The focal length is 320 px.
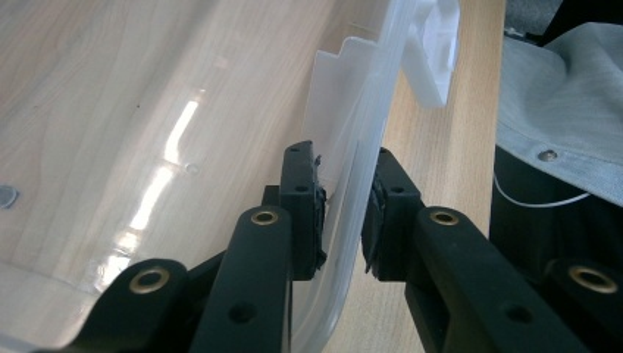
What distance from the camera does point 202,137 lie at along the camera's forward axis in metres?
0.184

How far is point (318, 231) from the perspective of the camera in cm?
8.8

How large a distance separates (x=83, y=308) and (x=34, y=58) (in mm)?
153

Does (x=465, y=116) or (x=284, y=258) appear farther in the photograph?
(x=465, y=116)

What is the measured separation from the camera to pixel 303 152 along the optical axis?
106 mm

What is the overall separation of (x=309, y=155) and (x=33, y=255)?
147 millimetres

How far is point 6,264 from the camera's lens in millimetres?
148

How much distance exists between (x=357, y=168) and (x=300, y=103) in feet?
0.396

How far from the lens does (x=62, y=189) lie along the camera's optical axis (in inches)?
6.45

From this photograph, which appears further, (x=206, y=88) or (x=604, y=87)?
(x=604, y=87)

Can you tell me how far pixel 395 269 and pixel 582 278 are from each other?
4.0 centimetres

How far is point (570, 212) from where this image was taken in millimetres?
197

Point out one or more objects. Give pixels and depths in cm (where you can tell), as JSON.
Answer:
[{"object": "thin wall", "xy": [360, 147], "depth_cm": 8.9}, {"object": "white latch", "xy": [438, 50]}]

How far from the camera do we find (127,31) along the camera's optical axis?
20.6cm

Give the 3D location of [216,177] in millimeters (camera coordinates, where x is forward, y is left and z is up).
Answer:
(176, 52, 0)

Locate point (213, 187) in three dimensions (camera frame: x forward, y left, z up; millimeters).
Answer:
(173, 53, -6)

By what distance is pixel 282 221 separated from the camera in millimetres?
76

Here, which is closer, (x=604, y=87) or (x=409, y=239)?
(x=409, y=239)
